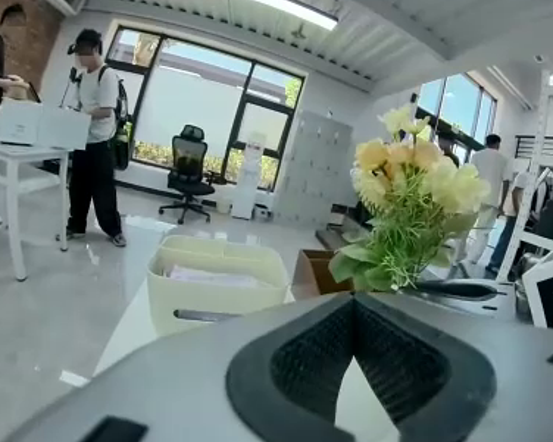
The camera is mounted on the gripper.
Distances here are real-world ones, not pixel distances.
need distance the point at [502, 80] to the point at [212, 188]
7.30 metres
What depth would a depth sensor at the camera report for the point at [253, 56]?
3.16 metres
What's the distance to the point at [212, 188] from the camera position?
2.91 metres
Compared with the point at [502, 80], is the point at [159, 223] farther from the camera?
no
